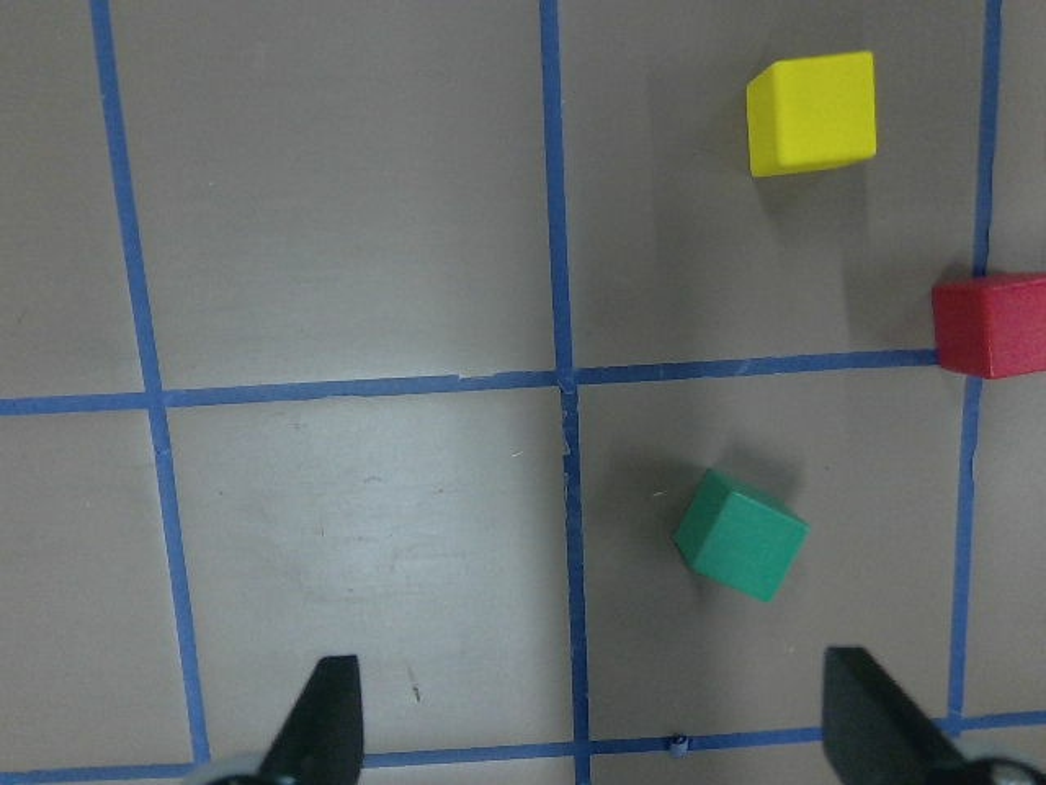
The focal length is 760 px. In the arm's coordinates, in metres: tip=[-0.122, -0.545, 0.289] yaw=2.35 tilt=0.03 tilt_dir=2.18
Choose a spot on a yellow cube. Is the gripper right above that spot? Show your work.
Yellow cube: at (811, 105)
Going straight down, the gripper lands at: (538, 435)
Error right in the image ≈ 0.136 m
Error up in the image ≈ 0.171 m
Image right, in the arm's axes = (cos(yaw), sin(yaw)) = (cos(2.35), sin(2.35)) = (-0.703, 0.711)
Image up, in the arm's axes = (-sin(yaw), cos(yaw)) = (-0.711, -0.703)
Move = error right * image right + error up * image up = 0.136 * (-0.703, 0.711) + 0.171 * (-0.711, -0.703) = (-0.217, -0.024) m
Goal = tip + move = (-0.122, -0.545) + (-0.217, -0.024) = (-0.339, -0.569) m
Distance to move = sqrt((-0.217)^2 + (-0.024)^2) = 0.218 m
Lined up (within 0.02 m)? 0.218 >= 0.02, so no
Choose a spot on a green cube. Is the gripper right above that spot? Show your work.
Green cube: at (739, 538)
Going straight down, the gripper lands at: (538, 435)
Error right in the image ≈ 0.105 m
Error up in the image ≈ -0.052 m
Image right, in the arm's axes = (cos(yaw), sin(yaw)) = (cos(2.35), sin(2.35)) = (-0.703, 0.711)
Image up, in the arm's axes = (-sin(yaw), cos(yaw)) = (-0.711, -0.703)
Move = error right * image right + error up * image up = 0.105 * (-0.703, 0.711) + (-0.052) * (-0.711, -0.703) = (-0.037, 0.111) m
Goal = tip + move = (-0.122, -0.545) + (-0.037, 0.111) = (-0.159, -0.434) m
Distance to move = sqrt((-0.037)^2 + 0.111^2) = 0.117 m
Lined up (within 0.02 m)? 0.117 >= 0.02, so no
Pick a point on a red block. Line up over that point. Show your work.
Red block: at (989, 319)
Going straight down, the gripper lands at: (538, 435)
Error right in the image ≈ 0.234 m
Error up in the image ≈ 0.064 m
Image right, in the arm's axes = (cos(yaw), sin(yaw)) = (cos(2.35), sin(2.35)) = (-0.703, 0.711)
Image up, in the arm's axes = (-sin(yaw), cos(yaw)) = (-0.711, -0.703)
Move = error right * image right + error up * image up = 0.234 * (-0.703, 0.711) + 0.064 * (-0.711, -0.703) = (-0.210, 0.121) m
Goal = tip + move = (-0.122, -0.545) + (-0.210, 0.121) = (-0.332, -0.424) m
Distance to move = sqrt((-0.210)^2 + 0.121^2) = 0.242 m
Lined up before the move (within 0.02 m)? 0.242 >= 0.02, so no
